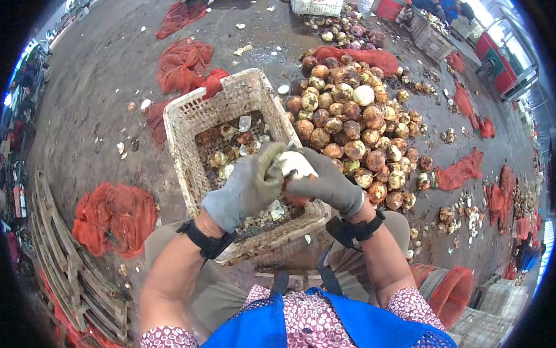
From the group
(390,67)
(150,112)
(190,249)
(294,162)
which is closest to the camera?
(190,249)

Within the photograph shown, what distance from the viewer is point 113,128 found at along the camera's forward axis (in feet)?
2.502

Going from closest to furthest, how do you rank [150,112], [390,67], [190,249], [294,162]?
[190,249]
[294,162]
[150,112]
[390,67]

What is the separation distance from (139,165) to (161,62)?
653 millimetres

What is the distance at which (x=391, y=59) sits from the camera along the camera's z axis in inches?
31.92

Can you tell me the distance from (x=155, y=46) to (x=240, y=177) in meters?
1.380

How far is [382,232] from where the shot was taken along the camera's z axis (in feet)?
0.895

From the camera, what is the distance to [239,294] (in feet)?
1.118

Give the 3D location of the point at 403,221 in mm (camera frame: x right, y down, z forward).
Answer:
(280, 109, 338)

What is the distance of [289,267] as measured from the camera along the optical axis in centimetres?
70.0

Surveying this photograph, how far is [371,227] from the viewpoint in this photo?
0.931 ft

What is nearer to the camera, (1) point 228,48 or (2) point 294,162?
(2) point 294,162

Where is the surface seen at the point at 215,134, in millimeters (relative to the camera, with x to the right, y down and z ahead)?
(-270, -171, 758)

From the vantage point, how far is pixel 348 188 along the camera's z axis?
28.5 centimetres

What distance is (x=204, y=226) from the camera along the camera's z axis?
0.245m

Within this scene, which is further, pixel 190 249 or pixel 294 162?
pixel 294 162

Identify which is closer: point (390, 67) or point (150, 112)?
point (150, 112)

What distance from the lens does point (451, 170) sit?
77.0 cm

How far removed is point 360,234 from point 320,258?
0.447 m

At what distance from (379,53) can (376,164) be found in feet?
2.291

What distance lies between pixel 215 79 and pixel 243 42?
61.5 centimetres

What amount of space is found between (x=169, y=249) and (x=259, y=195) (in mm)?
159

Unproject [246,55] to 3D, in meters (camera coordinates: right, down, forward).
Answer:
(-0.178, -0.650, 0.868)
